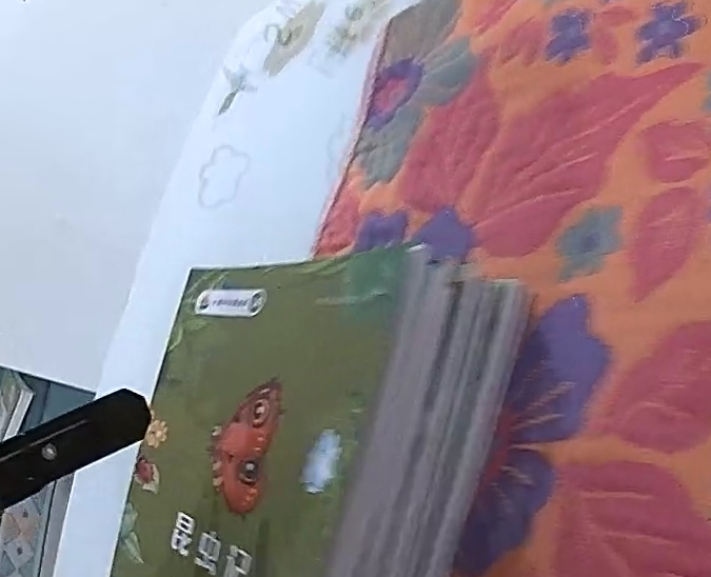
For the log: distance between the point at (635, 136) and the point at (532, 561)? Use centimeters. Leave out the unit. 16
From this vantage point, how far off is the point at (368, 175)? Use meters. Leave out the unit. 0.35
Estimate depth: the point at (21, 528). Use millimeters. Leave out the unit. 1408
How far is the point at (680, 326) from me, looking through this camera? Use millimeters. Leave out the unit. 185
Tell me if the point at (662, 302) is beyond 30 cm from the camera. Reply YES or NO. NO
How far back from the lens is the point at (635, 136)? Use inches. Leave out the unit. 9
